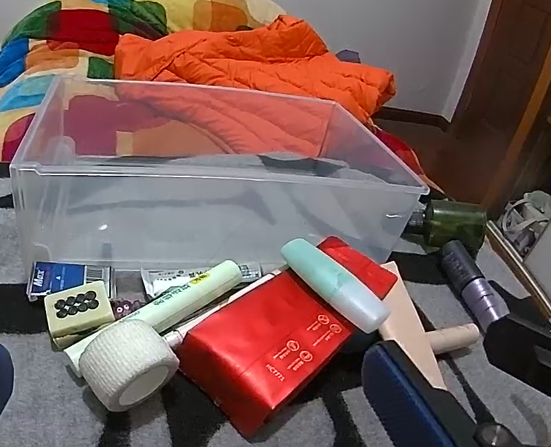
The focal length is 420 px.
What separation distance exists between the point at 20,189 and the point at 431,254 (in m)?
0.322

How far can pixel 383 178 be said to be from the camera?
32.5cm

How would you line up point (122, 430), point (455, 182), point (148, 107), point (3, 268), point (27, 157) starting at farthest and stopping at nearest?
point (455, 182)
point (148, 107)
point (3, 268)
point (27, 157)
point (122, 430)

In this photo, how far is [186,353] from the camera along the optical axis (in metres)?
0.192

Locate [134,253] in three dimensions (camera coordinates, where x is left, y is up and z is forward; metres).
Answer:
(0.083, -0.018, 0.240)

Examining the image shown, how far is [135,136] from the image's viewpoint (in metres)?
0.353

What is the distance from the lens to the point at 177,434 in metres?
0.169

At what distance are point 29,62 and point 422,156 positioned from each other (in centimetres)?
205.3

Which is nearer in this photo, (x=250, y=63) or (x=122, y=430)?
(x=122, y=430)

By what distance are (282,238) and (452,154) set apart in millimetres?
2400

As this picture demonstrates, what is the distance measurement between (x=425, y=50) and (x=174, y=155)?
7.523 ft

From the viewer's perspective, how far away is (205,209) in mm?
235

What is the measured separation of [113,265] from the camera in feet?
0.789

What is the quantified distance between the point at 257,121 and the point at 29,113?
14.88 inches

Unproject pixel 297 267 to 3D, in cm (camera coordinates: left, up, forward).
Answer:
(-1.3, -2.4, 23.5)

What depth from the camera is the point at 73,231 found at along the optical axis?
21.6 centimetres

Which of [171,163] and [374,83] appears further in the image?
[374,83]

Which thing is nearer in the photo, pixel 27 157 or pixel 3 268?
pixel 27 157

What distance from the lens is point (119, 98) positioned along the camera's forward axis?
0.328 m

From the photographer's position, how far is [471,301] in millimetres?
300

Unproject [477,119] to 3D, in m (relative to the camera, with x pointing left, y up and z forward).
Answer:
(-1.242, 0.604, 2.283)

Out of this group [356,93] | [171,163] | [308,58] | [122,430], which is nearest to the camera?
[122,430]

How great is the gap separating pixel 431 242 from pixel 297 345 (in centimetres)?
21.1
